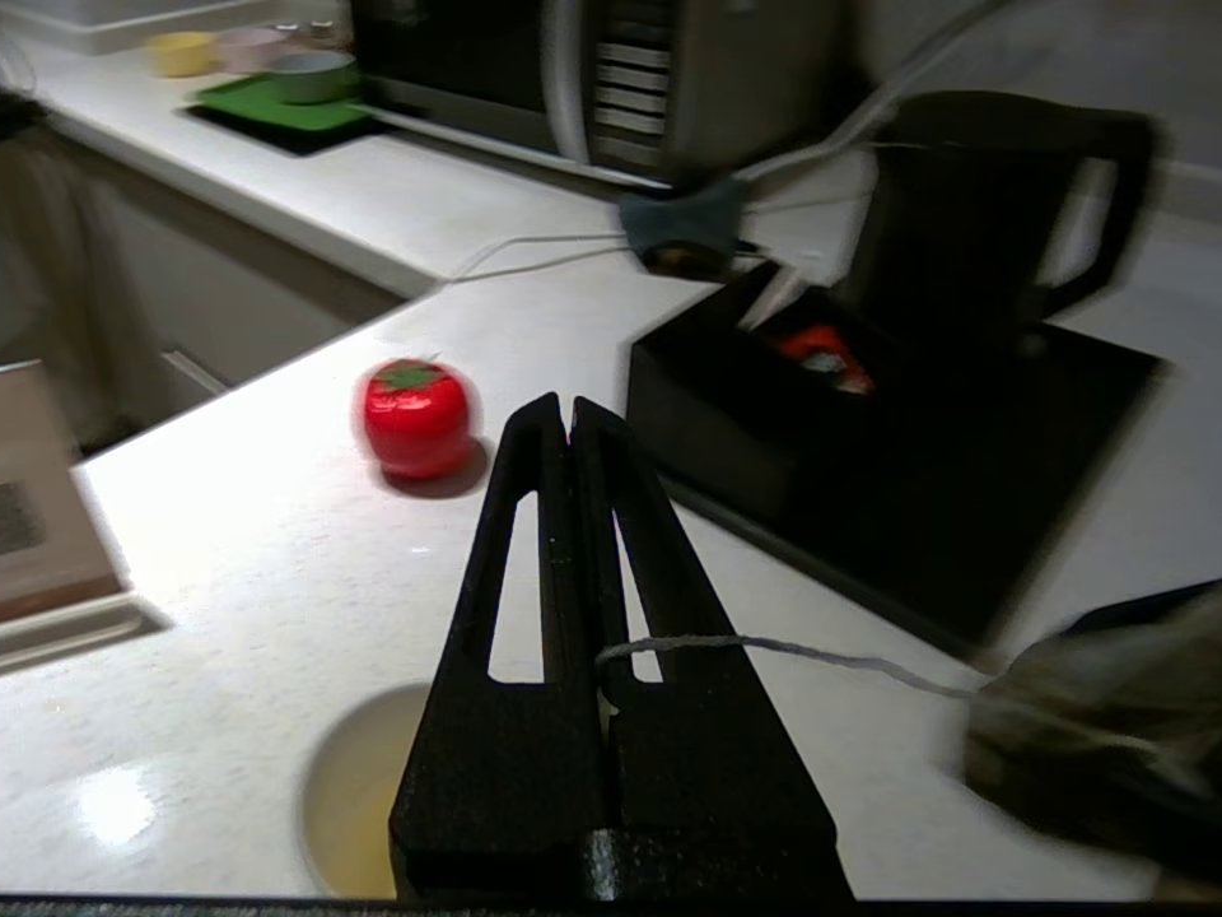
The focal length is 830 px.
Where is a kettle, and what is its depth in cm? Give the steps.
Pixel: (983, 150)
Edge pixels: (963, 361), (1029, 98)
Span in pixels = sqrt((1029 - 963)^2 + (361 - 98)^2) = 271 px
Real span: about 16.3 cm
Distance = focal length * real span / span in pixels = 830 * 16.3 / 271 = 49.9 cm
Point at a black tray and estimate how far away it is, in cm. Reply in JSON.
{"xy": [904, 492], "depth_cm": 50.4}
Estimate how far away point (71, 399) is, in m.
1.74
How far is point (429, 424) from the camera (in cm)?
50.9
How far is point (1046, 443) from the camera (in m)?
0.53
